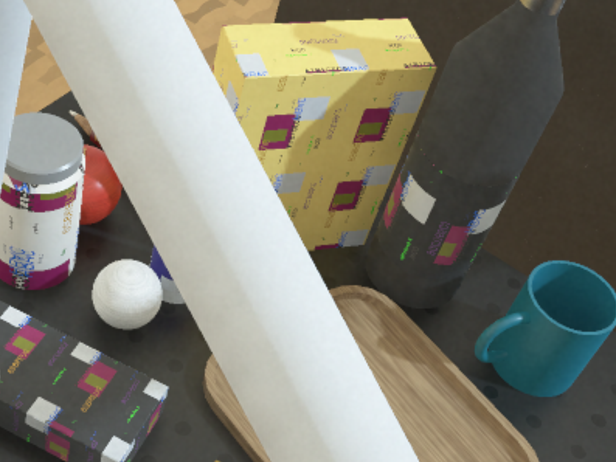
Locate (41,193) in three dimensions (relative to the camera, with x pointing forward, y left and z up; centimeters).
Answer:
(79.7, 19.9, 2.9)

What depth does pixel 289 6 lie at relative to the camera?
1400mm

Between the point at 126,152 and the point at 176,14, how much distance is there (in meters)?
0.05

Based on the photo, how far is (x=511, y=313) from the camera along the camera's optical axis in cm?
92.0

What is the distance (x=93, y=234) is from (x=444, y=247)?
30.1 cm

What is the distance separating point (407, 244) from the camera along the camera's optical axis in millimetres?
924

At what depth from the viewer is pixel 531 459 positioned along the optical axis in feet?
2.86

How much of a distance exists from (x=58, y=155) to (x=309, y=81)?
19.6 centimetres

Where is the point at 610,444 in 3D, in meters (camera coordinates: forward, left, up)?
(0.918, -0.249, -0.177)

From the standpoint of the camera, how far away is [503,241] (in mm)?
1407

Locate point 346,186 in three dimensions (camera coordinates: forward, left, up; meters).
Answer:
(0.934, -0.032, 0.037)

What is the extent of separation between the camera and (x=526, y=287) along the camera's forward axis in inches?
35.29

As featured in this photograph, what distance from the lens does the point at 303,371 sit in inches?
13.47

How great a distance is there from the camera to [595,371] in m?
0.97

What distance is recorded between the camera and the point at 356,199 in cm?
95.2
